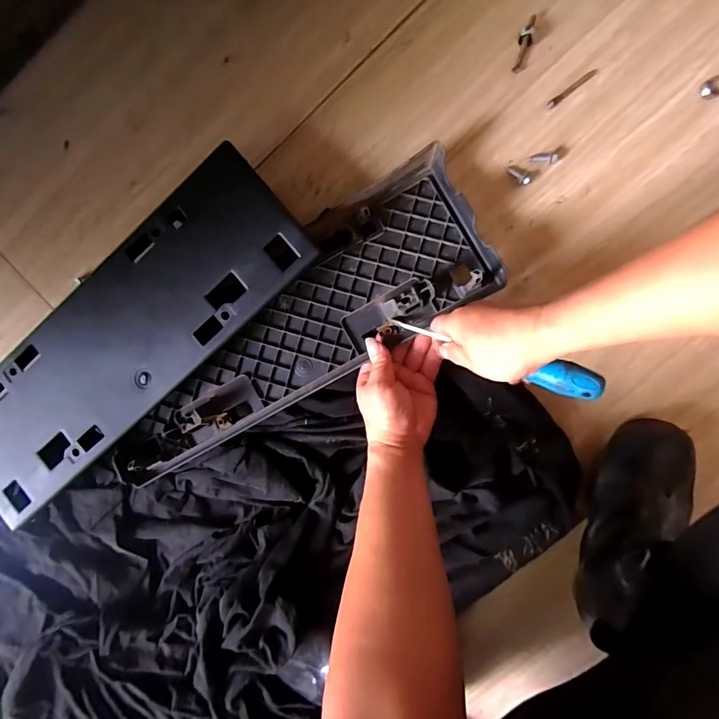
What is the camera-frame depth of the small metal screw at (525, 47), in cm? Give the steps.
Edges: (530, 17), (519, 71)
True size parallel to the image plane: about 5.9 cm
Size in pixels = sqrt((530 - 519)^2 + (71 - 17)^2) = 55 px
Focal length: about 410 px
Distance = focal length * true size / size in pixels = 410 * 5.9 / 55 = 44.0 cm
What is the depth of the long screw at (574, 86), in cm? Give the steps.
Edges: (546, 108), (597, 70)
True size parallel to the image plane: about 6.8 cm
Size in pixels = sqrt((597 - 546)^2 + (108 - 70)^2) = 64 px
Distance = focal length * true size / size in pixels = 410 * 6.8 / 64 = 43.6 cm
